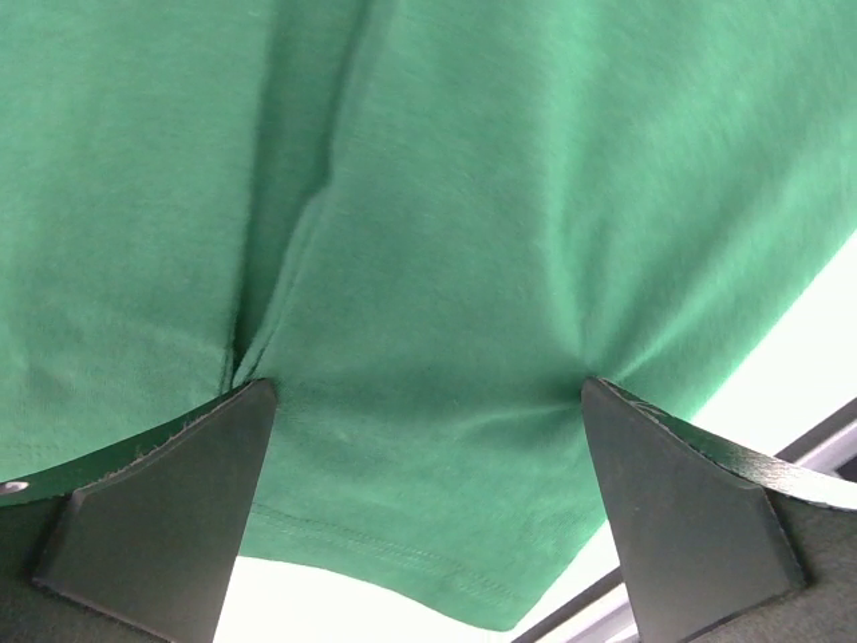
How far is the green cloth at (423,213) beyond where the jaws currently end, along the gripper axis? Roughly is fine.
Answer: 18 millimeters
